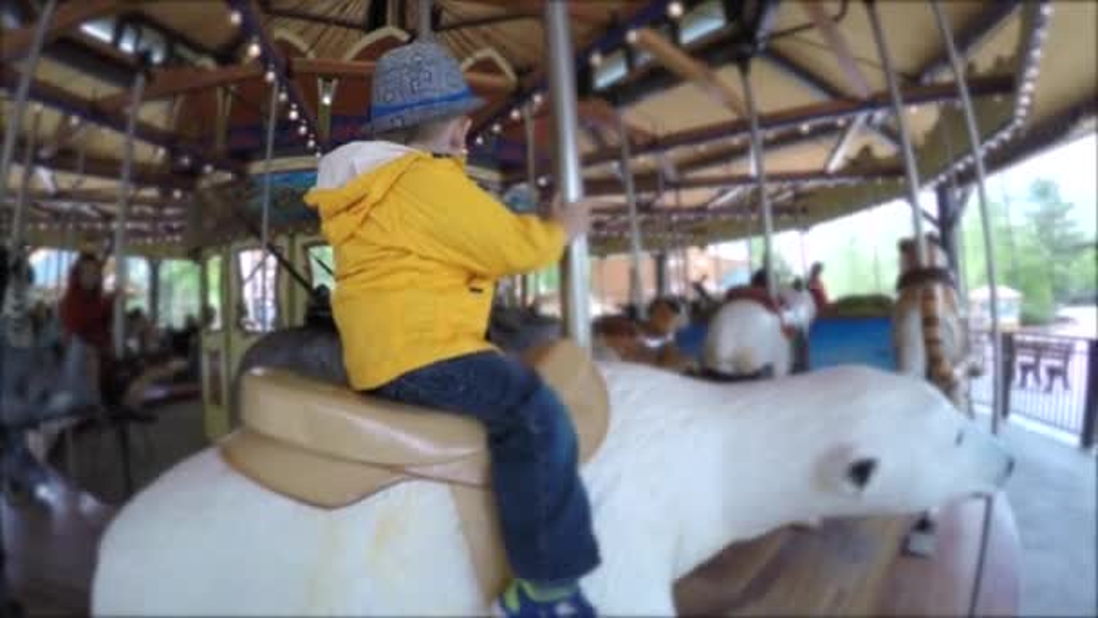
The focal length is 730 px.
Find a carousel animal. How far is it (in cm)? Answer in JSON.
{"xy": [930, 322], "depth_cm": 311.9}
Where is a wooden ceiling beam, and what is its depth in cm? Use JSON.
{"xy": [811, 116], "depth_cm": 466.8}
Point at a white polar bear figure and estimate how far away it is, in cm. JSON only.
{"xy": [746, 342], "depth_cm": 400.5}
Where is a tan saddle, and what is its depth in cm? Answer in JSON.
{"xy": [394, 445], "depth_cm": 119.8}
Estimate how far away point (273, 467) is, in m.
1.191
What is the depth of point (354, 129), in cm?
63.3
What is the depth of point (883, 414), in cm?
206.7
